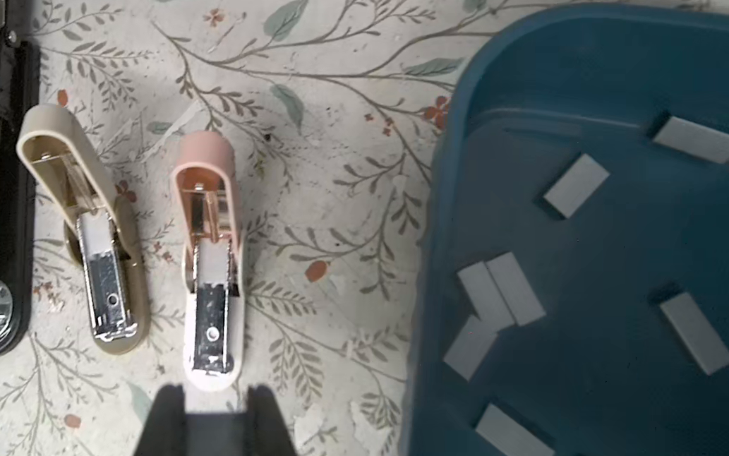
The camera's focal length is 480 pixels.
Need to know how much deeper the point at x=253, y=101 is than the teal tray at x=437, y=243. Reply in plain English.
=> 61 millimeters.
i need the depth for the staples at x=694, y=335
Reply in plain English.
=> Roughly 245 millimeters from the viewpoint.
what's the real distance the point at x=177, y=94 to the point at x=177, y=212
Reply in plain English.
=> That's roughly 59 millimeters.
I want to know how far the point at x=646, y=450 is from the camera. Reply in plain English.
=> I'd estimate 241 millimeters.
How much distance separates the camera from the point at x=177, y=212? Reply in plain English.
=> Roughly 223 millimeters from the viewpoint.
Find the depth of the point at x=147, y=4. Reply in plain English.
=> Estimated at 227 millimeters.
